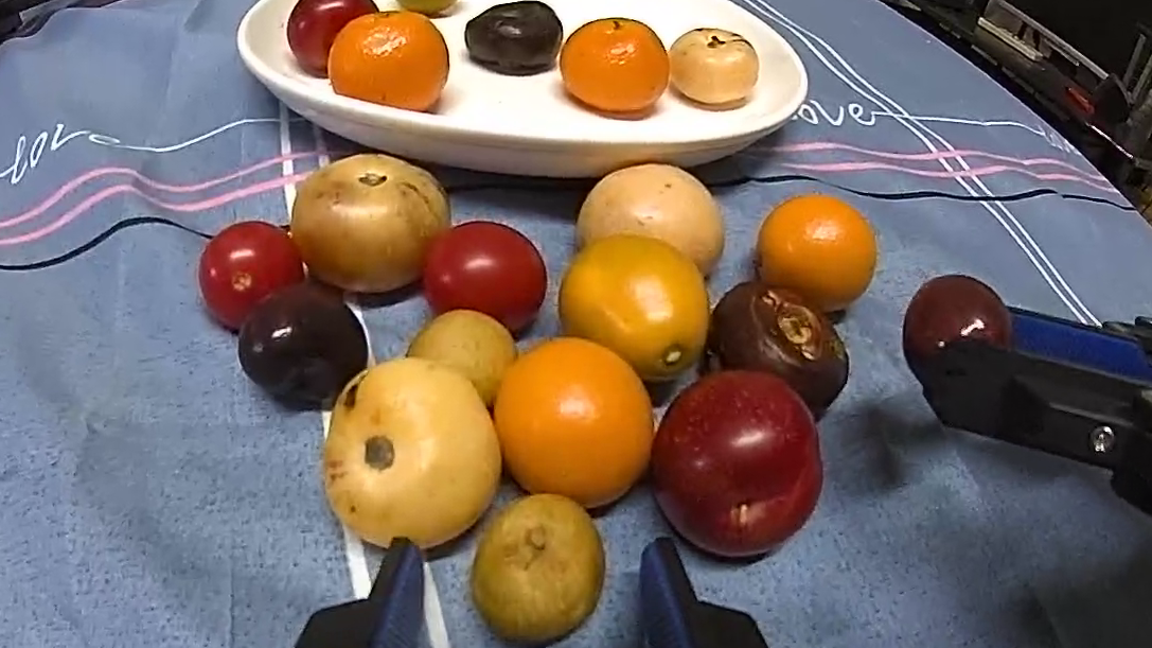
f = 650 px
Suppose you trimmed away the left half of the picture. Would most of the dark purple fruit located at (302, 338) remain?
no
If I poke the left side of the yellow-green fruit located at (537, 573), as seen in the image, does it move closer to the dark purple fruit located at (302, 338)?
no
